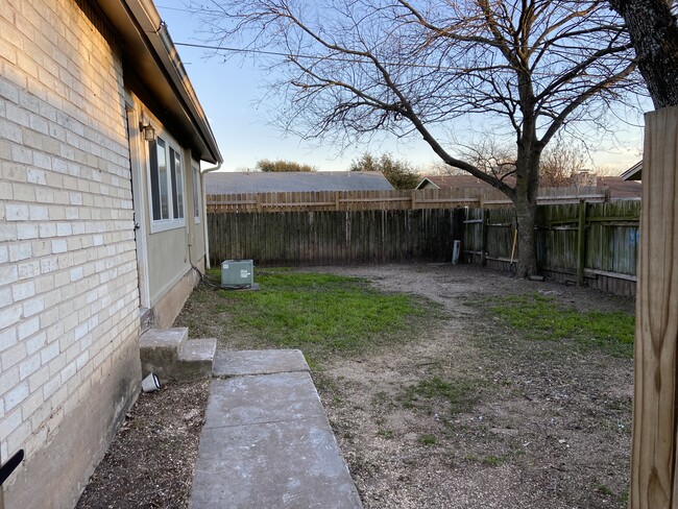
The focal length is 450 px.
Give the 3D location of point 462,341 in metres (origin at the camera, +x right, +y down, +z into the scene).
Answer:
(1.49, 1.05, 5.45)

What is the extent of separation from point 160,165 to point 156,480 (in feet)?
14.0

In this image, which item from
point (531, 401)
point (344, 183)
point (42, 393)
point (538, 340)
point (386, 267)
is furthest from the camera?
point (344, 183)

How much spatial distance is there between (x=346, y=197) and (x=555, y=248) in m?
7.17

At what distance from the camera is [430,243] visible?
47.0 feet

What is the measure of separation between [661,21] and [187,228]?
287 inches

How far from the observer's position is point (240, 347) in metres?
5.12

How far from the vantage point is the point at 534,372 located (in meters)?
4.35

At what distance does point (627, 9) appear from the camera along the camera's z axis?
149 inches

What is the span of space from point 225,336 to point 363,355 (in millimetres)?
1776

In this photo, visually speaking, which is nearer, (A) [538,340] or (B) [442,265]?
(A) [538,340]

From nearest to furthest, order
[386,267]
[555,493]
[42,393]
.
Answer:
1. [42,393]
2. [555,493]
3. [386,267]

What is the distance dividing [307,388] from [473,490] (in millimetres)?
1553

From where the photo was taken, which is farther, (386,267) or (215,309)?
(386,267)

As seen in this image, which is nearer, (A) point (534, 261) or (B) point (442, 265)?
(A) point (534, 261)

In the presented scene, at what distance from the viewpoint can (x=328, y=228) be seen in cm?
1385

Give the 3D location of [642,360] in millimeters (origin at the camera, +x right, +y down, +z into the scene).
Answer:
(585, 204, 875)

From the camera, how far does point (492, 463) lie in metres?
2.77

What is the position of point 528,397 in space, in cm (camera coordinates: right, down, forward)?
(158, 119, 378)

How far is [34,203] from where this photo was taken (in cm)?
201

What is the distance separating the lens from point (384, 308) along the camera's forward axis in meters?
7.34

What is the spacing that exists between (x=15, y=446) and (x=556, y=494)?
2.57 metres

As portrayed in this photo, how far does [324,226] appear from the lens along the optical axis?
1381 cm
